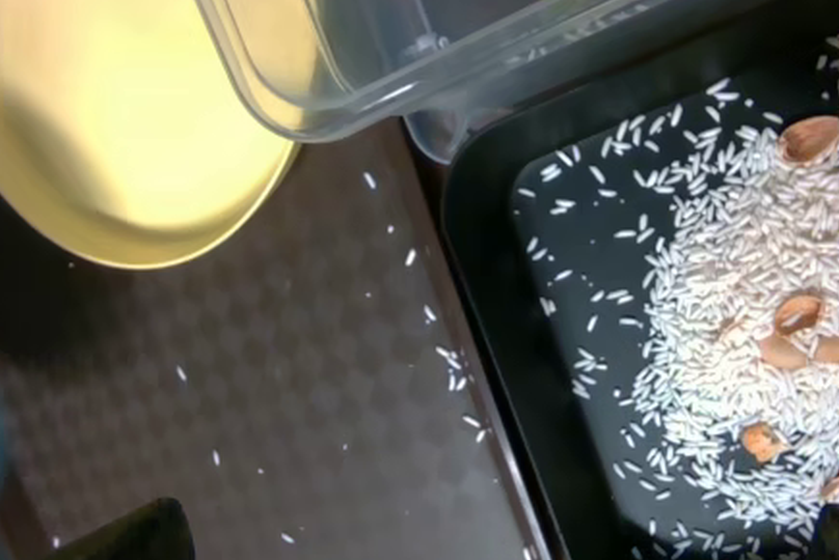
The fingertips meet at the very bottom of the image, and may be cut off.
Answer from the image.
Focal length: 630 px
[request] Where does the yellow plate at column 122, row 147 sit, left or right, with respect to the gripper?
[reply] Left.
[request] After a 30 centimeters push forward along its pointing axis, is the end effector still shy of the yellow plate? Answer yes or no.
[reply] No.
[request] Along the gripper frame's vertical axis, how far is the yellow plate from where the gripper points, in centimetres?
[reply] Up by 3.1 centimeters.
